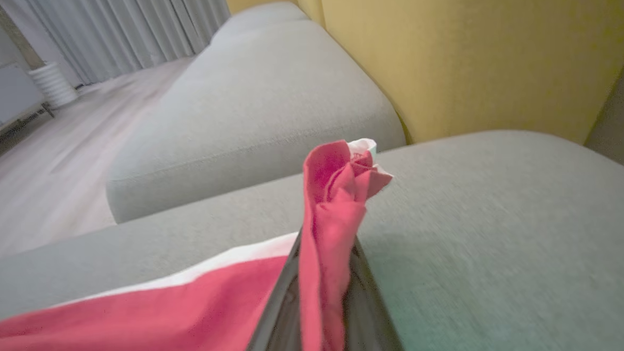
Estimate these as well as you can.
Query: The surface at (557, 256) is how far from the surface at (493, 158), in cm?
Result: approx. 12.3 centimeters
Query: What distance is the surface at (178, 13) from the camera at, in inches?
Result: approx. 114.9 inches
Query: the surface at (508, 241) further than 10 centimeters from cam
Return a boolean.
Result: true
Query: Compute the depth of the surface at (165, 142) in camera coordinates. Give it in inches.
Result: approx. 18.9 inches
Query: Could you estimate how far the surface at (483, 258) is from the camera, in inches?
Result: approx. 6.4 inches
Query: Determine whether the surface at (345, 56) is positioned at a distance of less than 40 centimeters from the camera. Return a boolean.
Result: false
